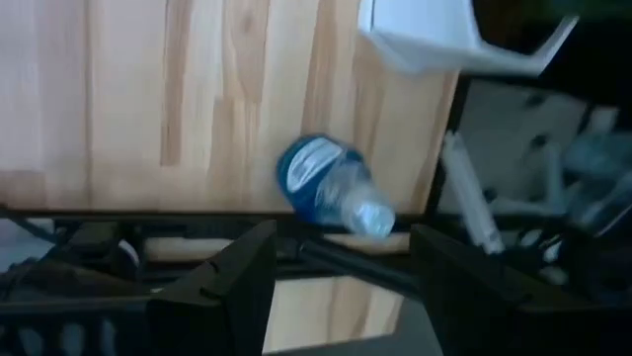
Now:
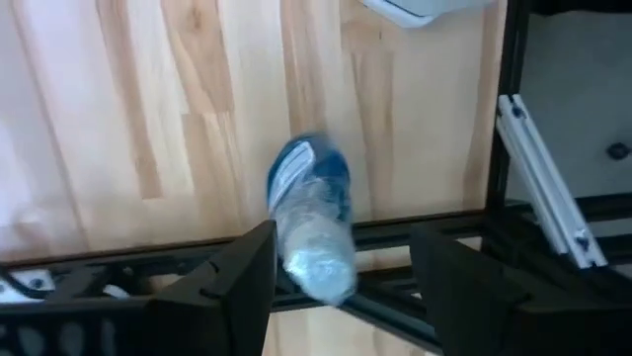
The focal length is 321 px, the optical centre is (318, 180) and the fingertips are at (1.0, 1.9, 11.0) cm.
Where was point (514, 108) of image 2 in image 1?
[456, 142]
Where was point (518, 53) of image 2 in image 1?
[461, 106]
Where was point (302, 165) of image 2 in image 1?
[331, 153]
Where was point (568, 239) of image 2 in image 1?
[485, 237]
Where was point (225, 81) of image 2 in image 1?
[259, 79]
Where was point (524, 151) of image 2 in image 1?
[460, 174]
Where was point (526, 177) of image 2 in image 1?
[458, 192]
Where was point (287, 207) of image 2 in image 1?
[329, 181]
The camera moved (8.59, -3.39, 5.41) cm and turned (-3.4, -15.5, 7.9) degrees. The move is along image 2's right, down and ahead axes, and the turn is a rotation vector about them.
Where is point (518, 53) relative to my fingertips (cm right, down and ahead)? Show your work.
Match in image 1: (461, 106)
Lens distortion: small
With the camera's turn undone = (461, 106) rotated by (3.4, 15.5, -7.9) degrees = (570, 40)
Parallax in x = 570 - 518 = 52 px
Pixels from centre = 570 - 318 = 252 px
Depth = (focal length * move right - pixels from centre * move ahead) / parallax = (321 * 8.59 - 252 * 5.41) / 52 = (2757.39 - 1363.32) / 52 = 1394.07 / 52 = 26.8 cm
Right of the camera ≈ 16.9 cm
Down from the camera ≈ -10.8 cm
From the fingertips = (right, down, depth) - fingertips = (16.9, -10.8, 26.8) - (1.0, 1.9, 11.0) = (15.9, -12.7, 15.8) cm
Between the fingers? no
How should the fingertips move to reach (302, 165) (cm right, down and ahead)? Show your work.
Match in image 1: (331, 153)
Lens distortion: small
With the camera's turn undone = (331, 153) rotated by (3.4, 15.5, -7.9) degrees = (416, 124)
Parallax in x = 416 - 302 = 114 px
Pixels from centre = 416 - 318 = 98 px
Depth = (focal length * move right - pixels from centre * move ahead) / parallax = (321 * 8.59 - 98 * 5.41) / 114 = (2757.39 - 530.18) / 114 = 2227.21 / 114 = 19.5 cm
Right of the camera = (x - centre x) * depth / focal length = (302 - 318) * 19.5 / 321 = -1.0 cm
Down from the camera = (y - centre y) * depth / focal length = (165 - 180) * 19.5 / 321 = -0.9 cm
From the fingertips = (right, down, depth) - fingertips = (-1.0, -0.9, 19.5) - (1.0, 1.9, 11.0) = (-2.0, -2.8, 8.5) cm
Between the fingers? no
